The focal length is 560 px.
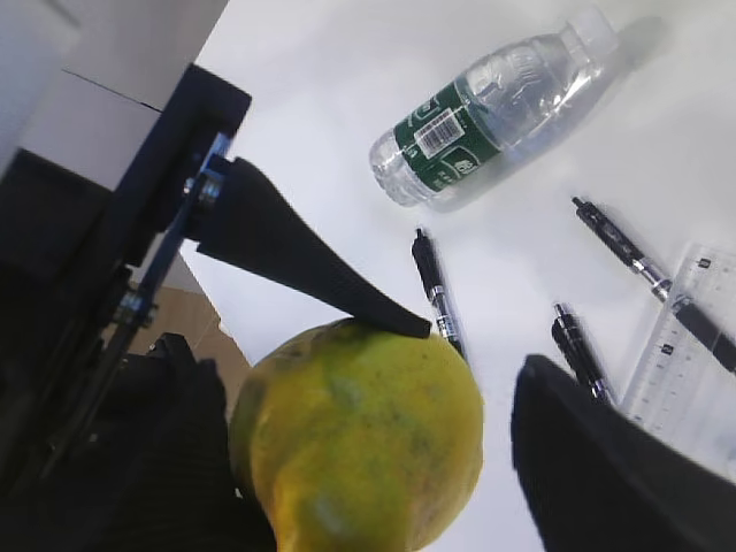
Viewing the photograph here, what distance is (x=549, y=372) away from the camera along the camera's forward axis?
108 millimetres

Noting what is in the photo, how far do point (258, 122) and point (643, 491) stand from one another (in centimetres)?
60.9

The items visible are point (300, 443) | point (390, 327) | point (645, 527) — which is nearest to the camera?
point (645, 527)

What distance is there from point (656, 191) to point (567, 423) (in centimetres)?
29.4

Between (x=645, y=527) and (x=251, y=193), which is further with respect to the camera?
(x=251, y=193)

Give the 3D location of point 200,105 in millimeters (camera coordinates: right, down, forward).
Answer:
(-45, -40, 153)

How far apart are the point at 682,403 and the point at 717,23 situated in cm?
22.5

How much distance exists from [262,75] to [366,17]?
15.5 centimetres

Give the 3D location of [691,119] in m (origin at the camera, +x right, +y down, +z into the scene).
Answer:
(0.191, -0.080, 0.339)

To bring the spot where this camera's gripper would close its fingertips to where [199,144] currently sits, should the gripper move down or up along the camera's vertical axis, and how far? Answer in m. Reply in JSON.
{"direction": "up", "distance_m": 0.055}

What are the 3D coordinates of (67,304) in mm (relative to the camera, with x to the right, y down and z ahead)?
(-72, 12, 135)

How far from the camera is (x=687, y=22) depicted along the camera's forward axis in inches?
13.89

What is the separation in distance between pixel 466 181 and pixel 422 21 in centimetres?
16.6

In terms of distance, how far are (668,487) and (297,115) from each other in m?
0.555

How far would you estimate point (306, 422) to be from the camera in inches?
4.74

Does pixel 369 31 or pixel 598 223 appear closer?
pixel 598 223

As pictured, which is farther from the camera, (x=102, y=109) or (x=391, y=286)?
(x=102, y=109)

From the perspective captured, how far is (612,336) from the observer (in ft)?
1.112

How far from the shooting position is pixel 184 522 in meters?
0.097

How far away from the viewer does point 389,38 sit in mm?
523

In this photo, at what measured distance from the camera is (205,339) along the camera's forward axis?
1.945 meters

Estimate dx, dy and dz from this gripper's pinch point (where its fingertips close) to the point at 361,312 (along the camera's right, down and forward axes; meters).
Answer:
(-0.001, -0.010, 0.029)

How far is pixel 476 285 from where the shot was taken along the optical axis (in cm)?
40.5

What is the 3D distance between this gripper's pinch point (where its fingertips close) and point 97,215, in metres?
0.078

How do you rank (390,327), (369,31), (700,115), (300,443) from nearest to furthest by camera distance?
(300,443) < (390,327) < (700,115) < (369,31)

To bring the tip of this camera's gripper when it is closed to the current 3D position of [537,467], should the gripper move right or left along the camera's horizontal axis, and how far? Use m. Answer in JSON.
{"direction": "right", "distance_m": 0.032}

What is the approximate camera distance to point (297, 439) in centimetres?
11.8
